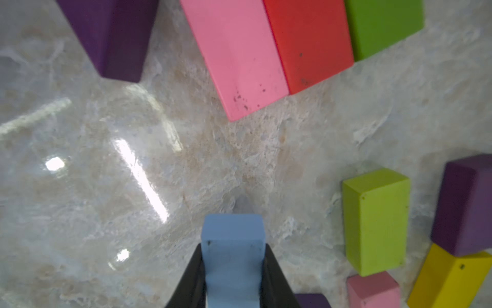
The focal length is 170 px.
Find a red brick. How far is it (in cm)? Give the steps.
Pixel: (309, 43)
Endpoints: (276, 47), (348, 26)
Apparent span = √((348 − 276)² + (47 − 26)²) = 75 px
True span ≈ 3.1 cm
Distance from the camera = focal length × true span / apparent span = 170 × 3.1 / 75 = 7.0 cm
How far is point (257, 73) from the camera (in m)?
0.074
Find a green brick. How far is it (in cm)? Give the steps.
Pixel: (383, 26)
Endpoints: (349, 31), (423, 18)
Apparent span = √((423 − 349)² + (31 − 18)²) = 75 px
True span ≈ 3.2 cm
Distance from the camera = focal length × true span / apparent span = 170 × 3.2 / 75 = 7.3 cm
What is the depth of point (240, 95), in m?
0.076
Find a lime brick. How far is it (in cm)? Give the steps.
Pixel: (375, 221)
Endpoints: (375, 170), (378, 272)
Apparent span = √((378 − 375)² + (272 − 170)²) = 102 px
True span ≈ 6.4 cm
Distance from the camera = focal length × true span / apparent span = 170 × 6.4 / 102 = 10.7 cm
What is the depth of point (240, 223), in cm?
7.6
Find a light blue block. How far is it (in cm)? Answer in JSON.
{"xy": [233, 256], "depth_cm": 7.2}
